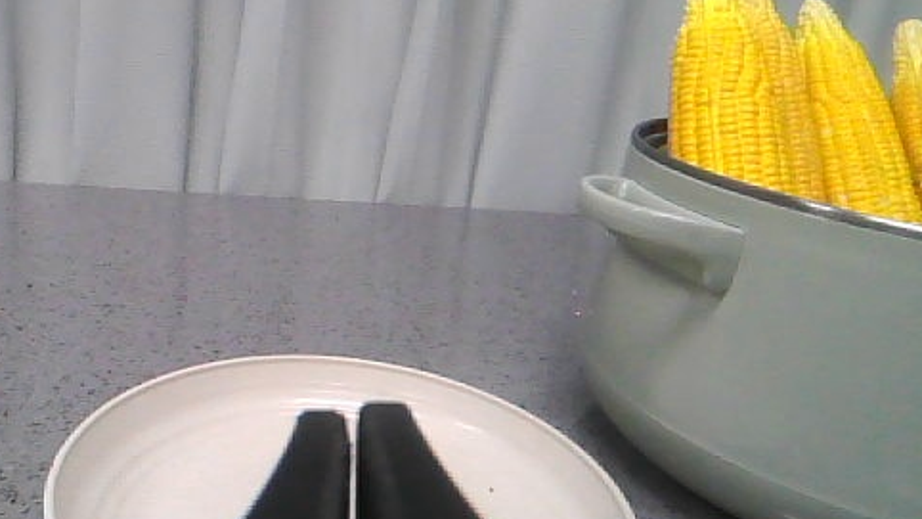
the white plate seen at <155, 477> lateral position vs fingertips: left 67 millimeters
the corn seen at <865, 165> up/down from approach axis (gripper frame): down 64 millimeters
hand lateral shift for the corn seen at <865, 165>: right 249 millimeters
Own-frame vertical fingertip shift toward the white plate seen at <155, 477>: down
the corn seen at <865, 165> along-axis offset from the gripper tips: 325 millimeters
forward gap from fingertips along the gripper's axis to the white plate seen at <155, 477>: 187 millimeters
